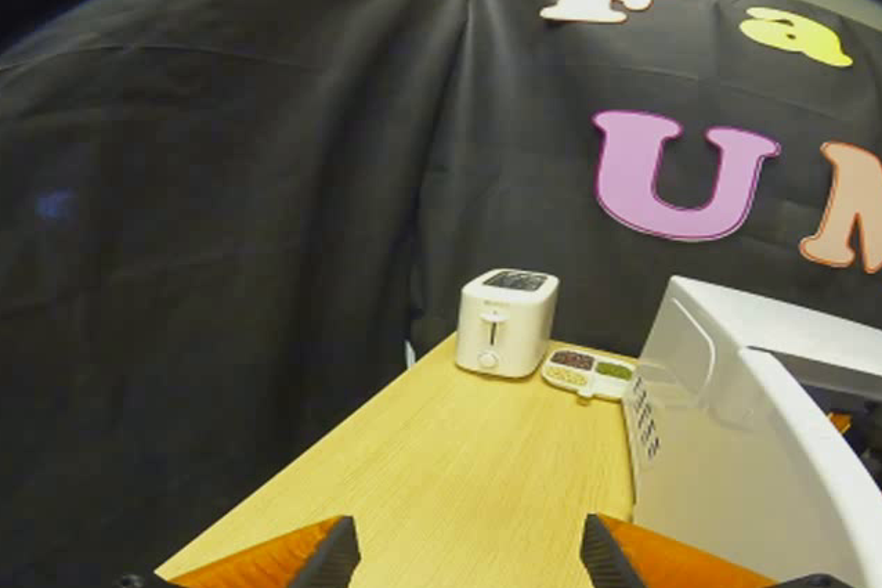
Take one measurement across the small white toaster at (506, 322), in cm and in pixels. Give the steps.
Physical size ≈ 13.4 cm
Edges: (458, 316), (550, 329)
Size in the image = √((550 - 458)² + (329 - 316)²) = 93 px
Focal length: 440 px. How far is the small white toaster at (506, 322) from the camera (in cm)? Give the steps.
Distance = focal length · physical size / size in the image = 440 · 13.4 / 93 = 63.4 cm
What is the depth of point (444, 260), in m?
0.792
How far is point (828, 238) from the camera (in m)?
0.541
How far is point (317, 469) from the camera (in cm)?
38.6
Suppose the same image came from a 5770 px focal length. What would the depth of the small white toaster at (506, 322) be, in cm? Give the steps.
Distance = focal length · physical size / size in the image = 5770 · 13.4 / 93 = 831.4 cm
